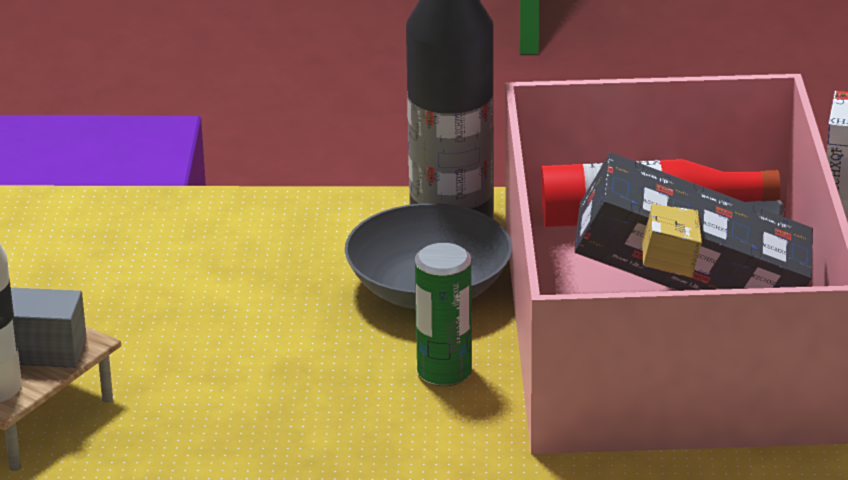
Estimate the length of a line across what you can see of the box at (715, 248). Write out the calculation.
Actual size ≈ 22.5 cm
Edges: (583, 199), (808, 283)
Size in the image = √((808 − 583)² + (283 − 199)²) = 240 px
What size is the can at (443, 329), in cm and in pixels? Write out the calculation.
Actual size ≈ 13.9 cm
Edges: (443, 243), (443, 385)
Size in the image = 385 − 243 = 142 px
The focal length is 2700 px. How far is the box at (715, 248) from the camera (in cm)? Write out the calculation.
Distance from the camera = focal length × actual size ÷ size in the image = 2700 × 22.5 ÷ 240 = 253.1 cm
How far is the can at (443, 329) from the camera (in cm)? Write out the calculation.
Distance from the camera = focal length × actual size ÷ size in the image = 2700 × 13.9 ÷ 142 = 264.3 cm
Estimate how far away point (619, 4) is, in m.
5.109
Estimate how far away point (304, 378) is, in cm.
259.3
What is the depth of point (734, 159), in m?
2.781
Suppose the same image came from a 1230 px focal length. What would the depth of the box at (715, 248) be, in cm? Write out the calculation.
Distance from the camera = focal length × actual size ÷ size in the image = 1230 × 22.5 ÷ 240 = 115.3 cm
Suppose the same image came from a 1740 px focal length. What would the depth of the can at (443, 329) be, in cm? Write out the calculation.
Distance from the camera = focal length × actual size ÷ size in the image = 1740 × 13.9 ÷ 142 = 170.3 cm
